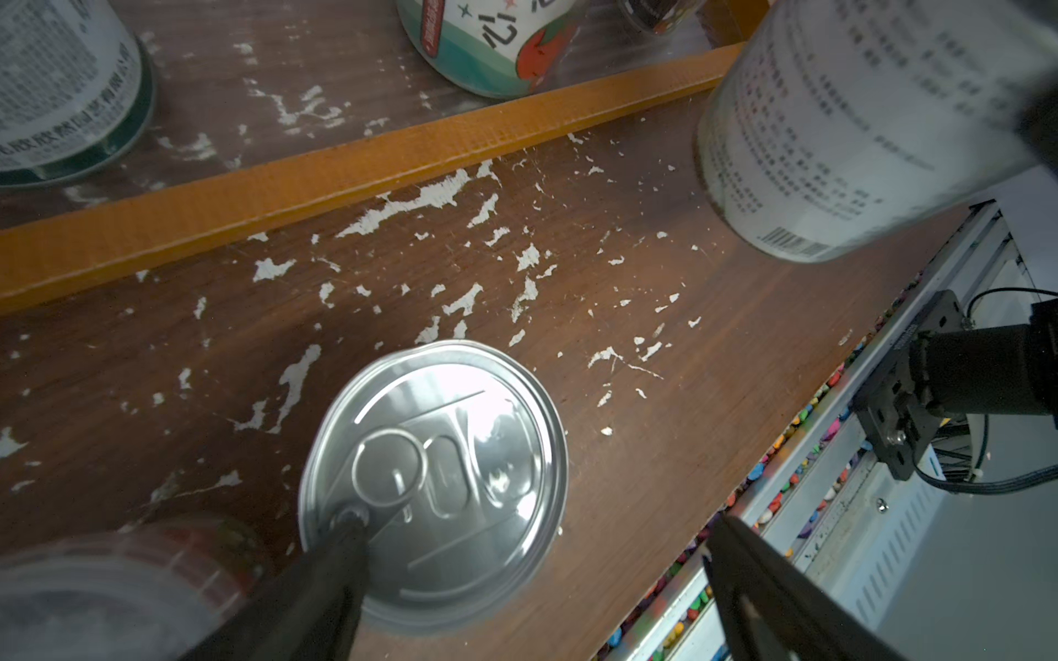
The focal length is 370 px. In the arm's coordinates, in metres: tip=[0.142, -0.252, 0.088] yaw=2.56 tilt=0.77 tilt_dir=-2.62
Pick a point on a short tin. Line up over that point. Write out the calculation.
Short tin: at (435, 486)
Spot straight below the gripper: (511, 519)
Offset right in the image: about -0.022 m
Offset up in the image: about 0.010 m
Image right, in the arm's axes = (cos(yaw), sin(yaw)) = (cos(2.56), sin(2.56)) = (-0.836, 0.549)
Image up, in the arm's axes = (-sin(yaw), cos(yaw)) = (-0.549, -0.836)
Move = offset right * image right + offset up * image up = -0.022 * (-0.836, 0.549) + 0.010 * (-0.549, -0.836) = (0.013, -0.020) m
Target = tip + move = (0.142, -0.252) + (0.013, -0.020) = (0.155, -0.272) m
Length of the move = sqrt(0.013^2 + (-0.020)^2) = 0.024 m
Lined up already (within 0.02 m)? 0.024 >= 0.02, so no
